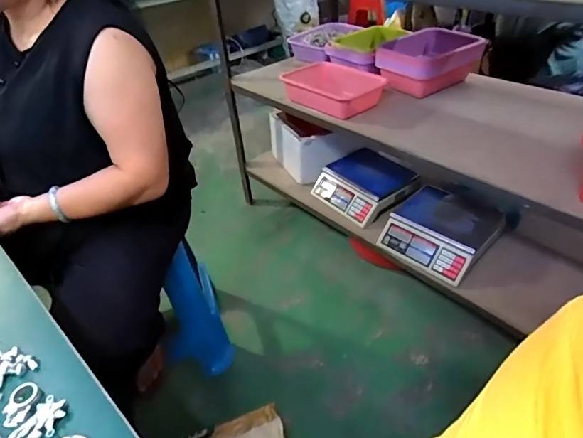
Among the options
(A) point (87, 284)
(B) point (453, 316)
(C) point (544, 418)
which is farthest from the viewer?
(B) point (453, 316)

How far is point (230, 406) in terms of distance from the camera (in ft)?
3.72

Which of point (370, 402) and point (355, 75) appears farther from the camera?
point (355, 75)

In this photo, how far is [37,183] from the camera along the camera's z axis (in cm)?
71.6

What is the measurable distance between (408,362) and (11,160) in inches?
42.56

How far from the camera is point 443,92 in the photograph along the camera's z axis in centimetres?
115.3

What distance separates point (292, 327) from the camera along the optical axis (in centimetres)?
128.1

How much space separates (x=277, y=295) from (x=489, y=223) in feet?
2.27

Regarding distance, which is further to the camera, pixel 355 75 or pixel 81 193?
pixel 355 75

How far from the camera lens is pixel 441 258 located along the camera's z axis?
3.713ft

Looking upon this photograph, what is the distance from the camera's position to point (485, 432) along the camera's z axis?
20.4cm

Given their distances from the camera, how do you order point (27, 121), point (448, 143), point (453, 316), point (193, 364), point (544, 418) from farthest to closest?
point (453, 316) → point (193, 364) → point (448, 143) → point (27, 121) → point (544, 418)

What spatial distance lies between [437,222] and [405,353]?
40.1cm

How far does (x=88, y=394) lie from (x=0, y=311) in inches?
7.61

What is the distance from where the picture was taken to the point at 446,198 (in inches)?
49.03

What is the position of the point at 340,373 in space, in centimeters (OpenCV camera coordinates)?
(13.2, 42.0, 108.7)

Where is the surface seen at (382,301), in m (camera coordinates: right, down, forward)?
(0.299, 0.273, 1.321)

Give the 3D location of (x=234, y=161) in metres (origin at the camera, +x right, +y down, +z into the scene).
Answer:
(-0.272, -0.272, 1.902)

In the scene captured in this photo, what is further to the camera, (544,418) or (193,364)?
(193,364)

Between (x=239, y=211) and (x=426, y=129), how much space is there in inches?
38.62

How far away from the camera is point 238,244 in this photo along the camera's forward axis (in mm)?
1762

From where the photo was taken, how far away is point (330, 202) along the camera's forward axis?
1399 mm

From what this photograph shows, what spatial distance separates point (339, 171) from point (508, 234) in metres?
0.56
